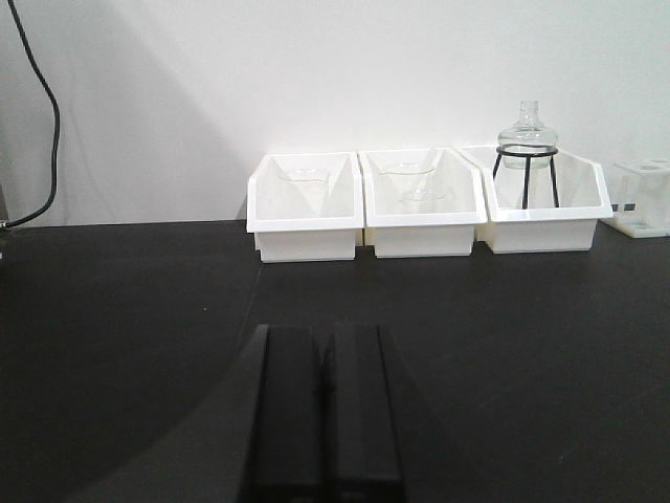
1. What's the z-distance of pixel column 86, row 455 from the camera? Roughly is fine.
I'd estimate 0.37 meters.
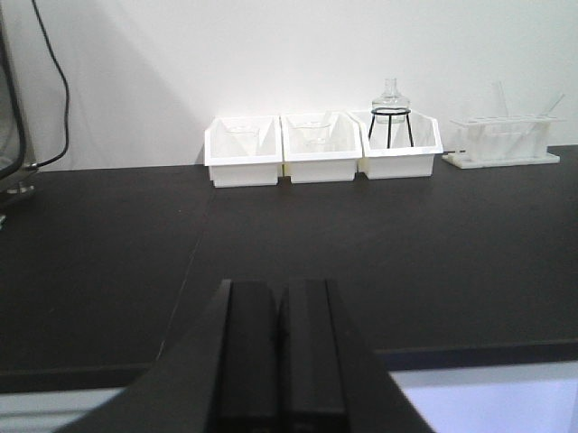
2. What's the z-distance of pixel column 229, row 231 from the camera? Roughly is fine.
I'd estimate 0.68 meters.
